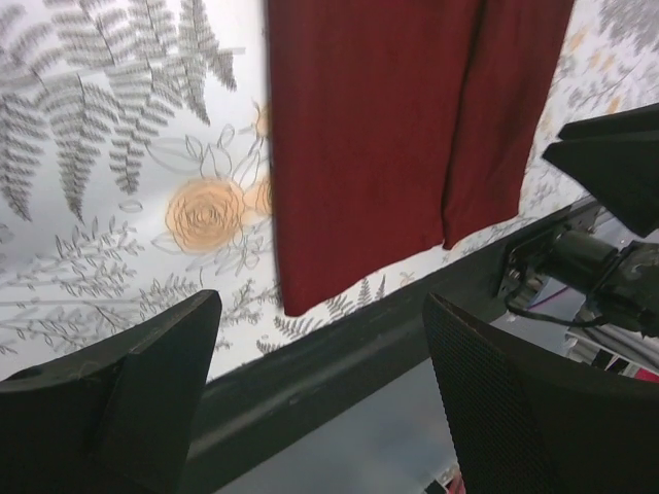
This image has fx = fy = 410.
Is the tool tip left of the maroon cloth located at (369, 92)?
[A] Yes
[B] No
[A]

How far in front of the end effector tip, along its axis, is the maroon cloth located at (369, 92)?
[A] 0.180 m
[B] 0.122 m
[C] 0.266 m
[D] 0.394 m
[B]

